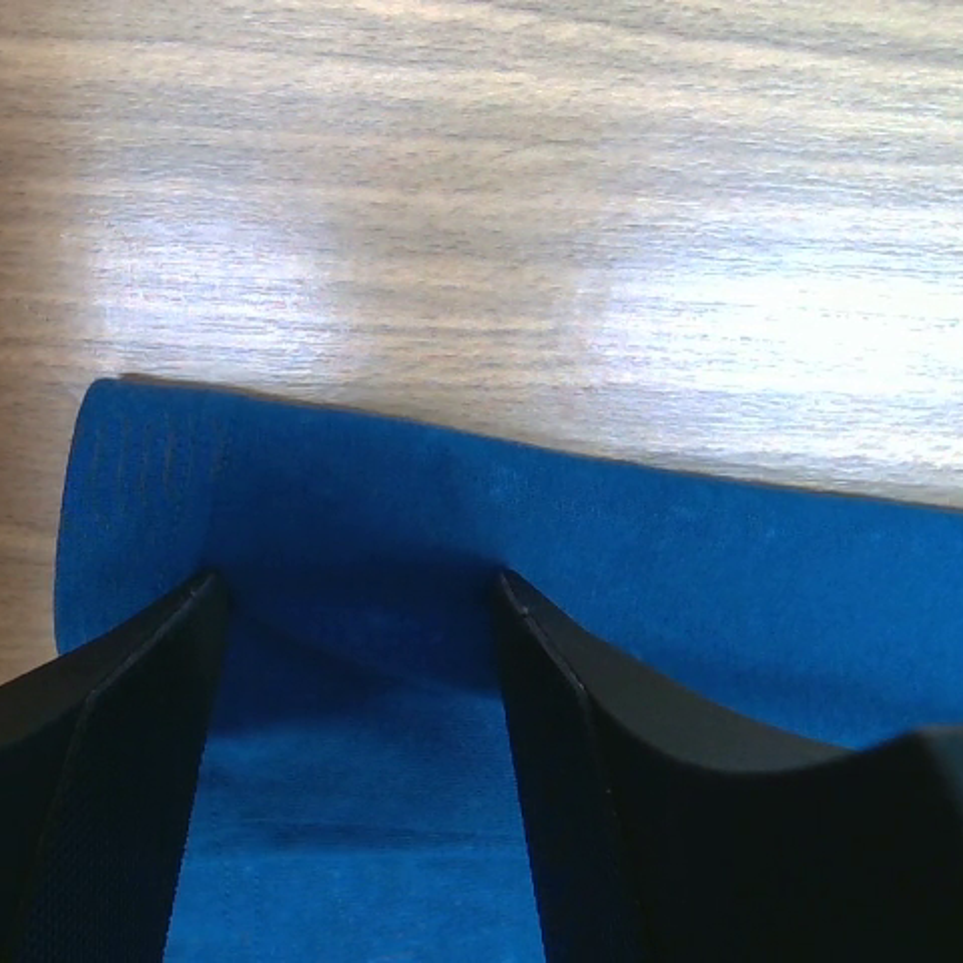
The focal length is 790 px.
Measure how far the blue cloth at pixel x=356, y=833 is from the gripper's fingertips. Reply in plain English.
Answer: The distance separating the blue cloth from the fingertips is 2.3 inches.
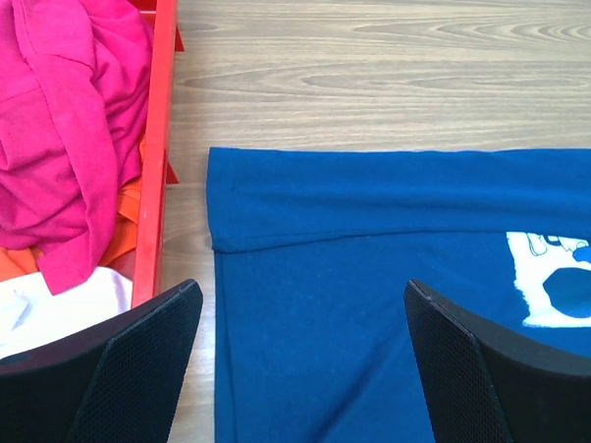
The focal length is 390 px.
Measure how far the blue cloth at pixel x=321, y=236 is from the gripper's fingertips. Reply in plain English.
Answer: The distance separating the blue cloth from the fingertips is 7.6 inches.
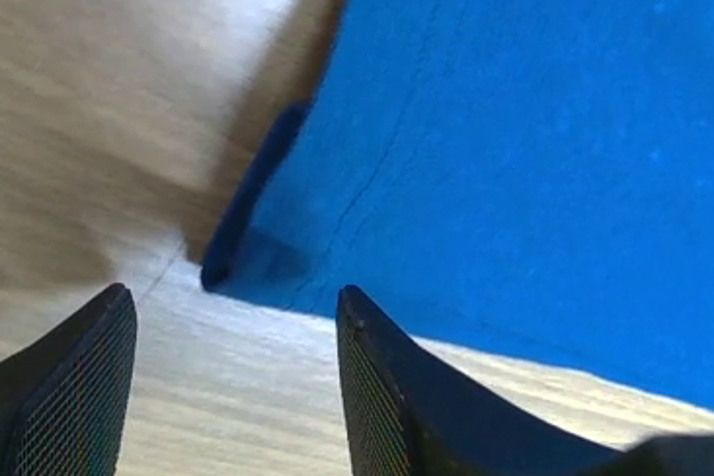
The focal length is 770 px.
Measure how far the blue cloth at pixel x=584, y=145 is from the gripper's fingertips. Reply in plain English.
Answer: The distance separating the blue cloth from the fingertips is 3.7 inches.
